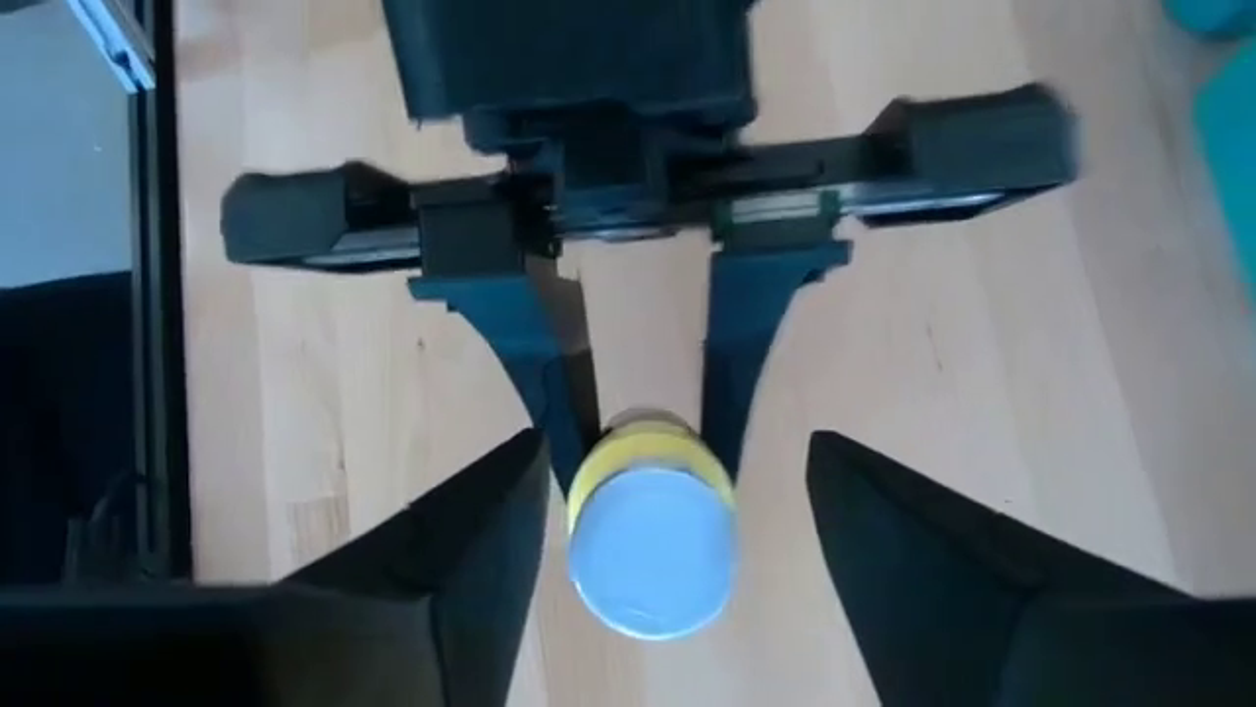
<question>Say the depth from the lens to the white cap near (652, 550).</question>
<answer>3.8 in</answer>
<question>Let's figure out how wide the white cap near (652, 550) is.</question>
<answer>1.0 in</answer>
